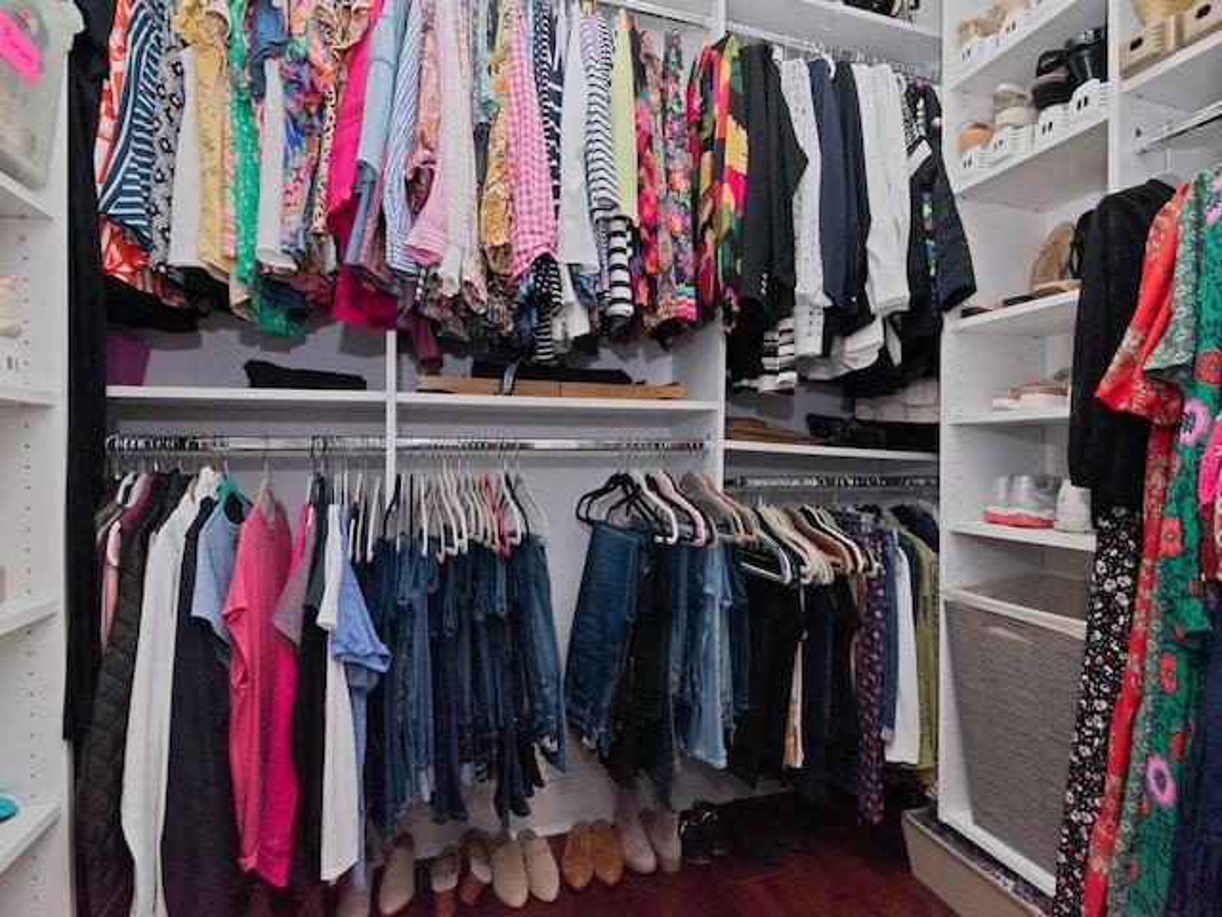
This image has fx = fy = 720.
the sandal at (x=1054, y=262) distance from lens (feet) = 5
the storage basket at (x=1016, y=700) ↔ the white shirt at (x=338, y=725) distance (feet) = 4
the white shirt at (x=338, y=725) depth value (feet) = 4
the clothes hanger at (x=527, y=505) z-depth (feet) = 6
